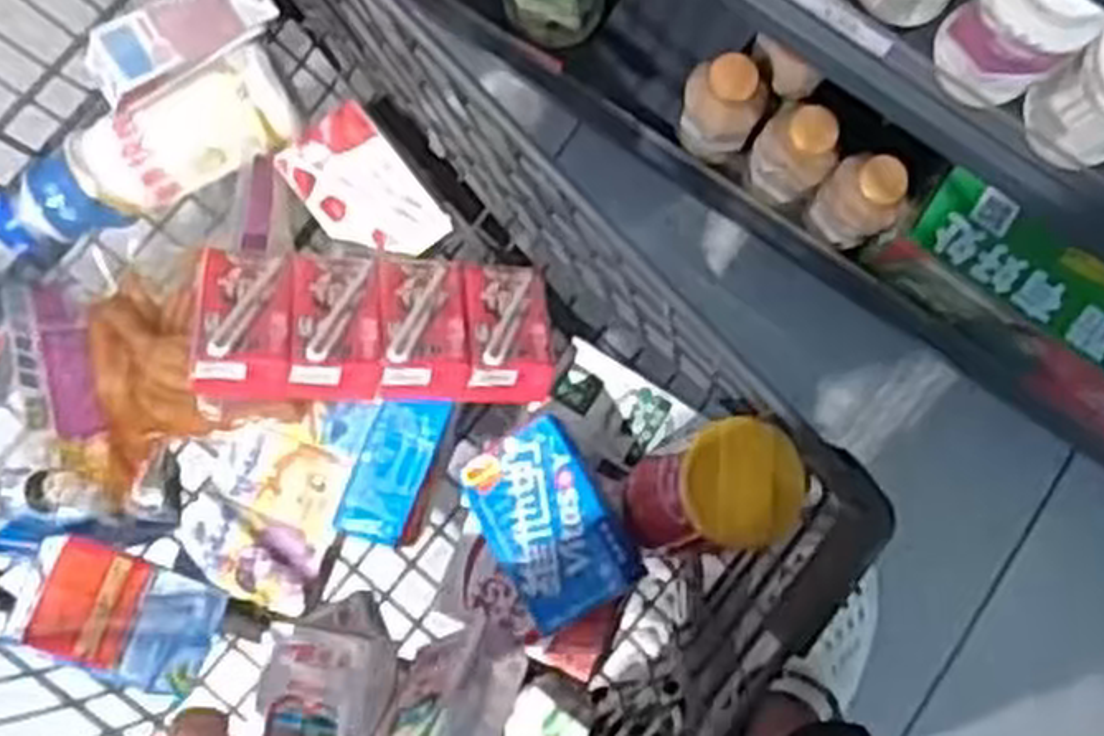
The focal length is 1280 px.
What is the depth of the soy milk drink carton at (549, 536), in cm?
72.4
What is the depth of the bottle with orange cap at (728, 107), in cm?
107.1
